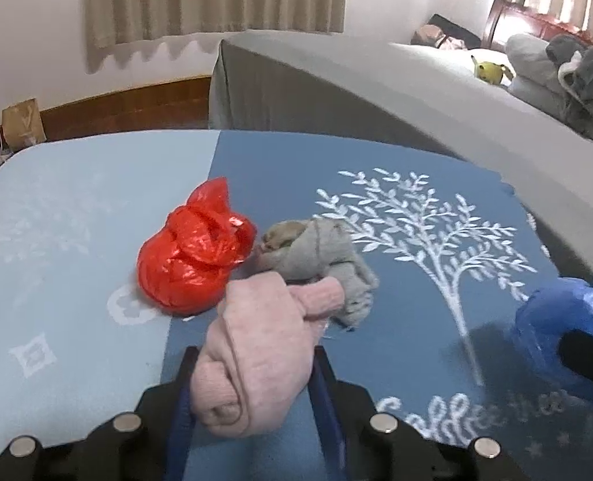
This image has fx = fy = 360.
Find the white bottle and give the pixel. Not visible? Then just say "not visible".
not visible
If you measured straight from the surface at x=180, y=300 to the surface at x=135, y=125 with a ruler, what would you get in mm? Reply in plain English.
Around 1955 mm.
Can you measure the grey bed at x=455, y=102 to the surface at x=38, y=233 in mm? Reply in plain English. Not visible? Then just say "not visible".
The distance is about 944 mm.
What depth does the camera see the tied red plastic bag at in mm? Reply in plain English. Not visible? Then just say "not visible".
The camera is 170 mm from the tied red plastic bag.
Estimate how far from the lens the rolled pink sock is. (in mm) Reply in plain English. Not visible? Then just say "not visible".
I'd estimate 92 mm.
